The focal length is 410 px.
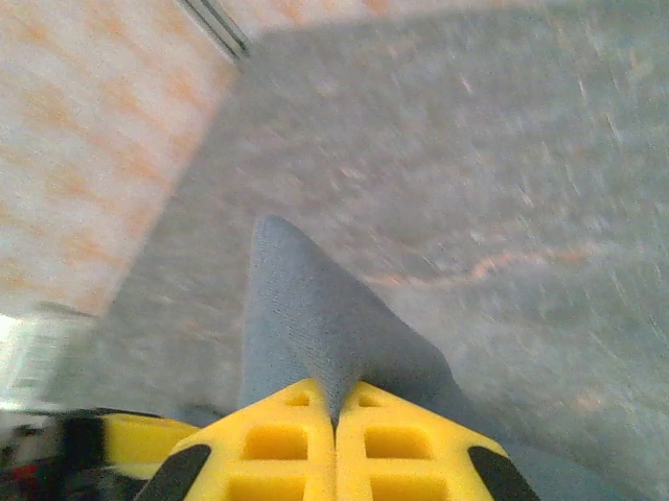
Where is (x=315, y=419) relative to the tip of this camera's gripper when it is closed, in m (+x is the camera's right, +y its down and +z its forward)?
(-0.005, -0.005, -0.021)

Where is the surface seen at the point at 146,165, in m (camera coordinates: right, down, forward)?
(-0.296, -0.126, 0.626)

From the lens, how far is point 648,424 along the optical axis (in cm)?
23.6

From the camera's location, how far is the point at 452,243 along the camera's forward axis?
0.34 metres

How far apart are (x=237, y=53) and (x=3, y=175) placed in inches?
15.09

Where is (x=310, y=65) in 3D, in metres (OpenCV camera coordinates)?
(-0.036, -0.238, 0.532)

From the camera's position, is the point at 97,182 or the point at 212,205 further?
the point at 97,182

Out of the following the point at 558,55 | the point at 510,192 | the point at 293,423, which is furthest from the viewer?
the point at 558,55

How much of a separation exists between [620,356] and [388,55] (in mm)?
379

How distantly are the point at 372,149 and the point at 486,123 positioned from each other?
11.3 cm

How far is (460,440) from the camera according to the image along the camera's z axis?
65 millimetres

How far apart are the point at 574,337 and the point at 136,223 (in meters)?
0.61

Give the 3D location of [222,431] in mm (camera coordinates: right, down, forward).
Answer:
(-20, 31, 68)

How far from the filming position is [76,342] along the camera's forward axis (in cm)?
17.5

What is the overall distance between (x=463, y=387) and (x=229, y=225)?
1.045ft

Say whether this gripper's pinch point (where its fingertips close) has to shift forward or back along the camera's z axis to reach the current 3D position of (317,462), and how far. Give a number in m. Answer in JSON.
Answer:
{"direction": "back", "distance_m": 0.034}

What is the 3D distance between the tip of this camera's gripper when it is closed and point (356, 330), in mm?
18

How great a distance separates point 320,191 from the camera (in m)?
0.44

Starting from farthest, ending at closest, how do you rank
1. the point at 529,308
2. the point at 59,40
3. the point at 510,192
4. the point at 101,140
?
the point at 101,140, the point at 59,40, the point at 510,192, the point at 529,308

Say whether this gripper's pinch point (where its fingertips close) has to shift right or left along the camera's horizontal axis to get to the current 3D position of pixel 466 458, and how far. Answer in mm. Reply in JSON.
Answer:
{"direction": "right", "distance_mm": 19}

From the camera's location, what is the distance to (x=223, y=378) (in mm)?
400

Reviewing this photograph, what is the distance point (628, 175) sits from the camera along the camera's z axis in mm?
293

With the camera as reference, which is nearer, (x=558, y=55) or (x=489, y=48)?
(x=558, y=55)

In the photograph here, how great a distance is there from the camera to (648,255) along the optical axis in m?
0.27

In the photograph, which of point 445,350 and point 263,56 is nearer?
point 445,350

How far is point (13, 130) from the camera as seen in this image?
1.613 feet

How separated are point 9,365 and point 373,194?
0.31 metres
